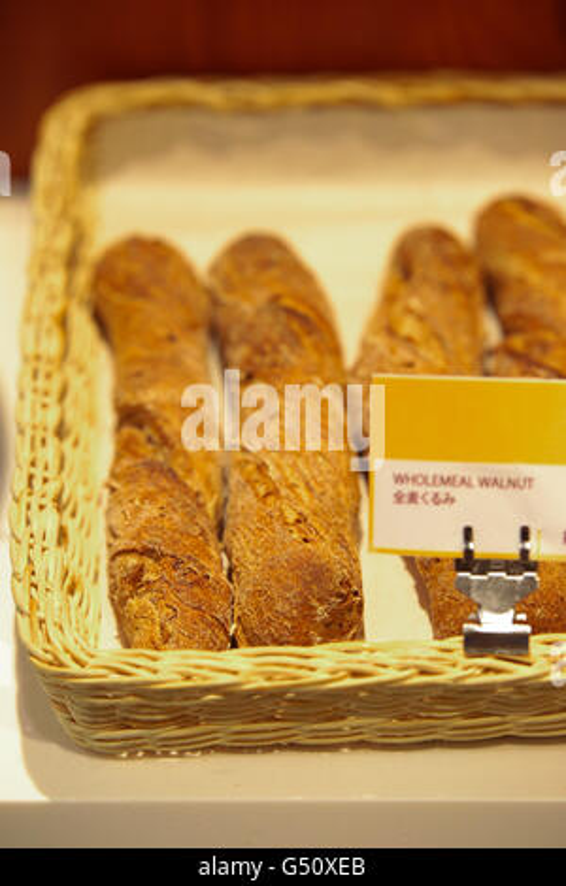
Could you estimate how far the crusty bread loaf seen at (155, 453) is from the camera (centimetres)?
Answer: about 77.7 centimetres
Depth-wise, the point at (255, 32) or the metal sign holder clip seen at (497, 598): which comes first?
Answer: the metal sign holder clip seen at (497, 598)
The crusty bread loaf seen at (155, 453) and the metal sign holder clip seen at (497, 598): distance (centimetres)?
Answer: about 18.8 centimetres
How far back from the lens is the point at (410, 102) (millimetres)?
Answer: about 972 millimetres
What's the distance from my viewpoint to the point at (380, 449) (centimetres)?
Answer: about 68.5 centimetres
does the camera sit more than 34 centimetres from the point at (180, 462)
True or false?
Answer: true
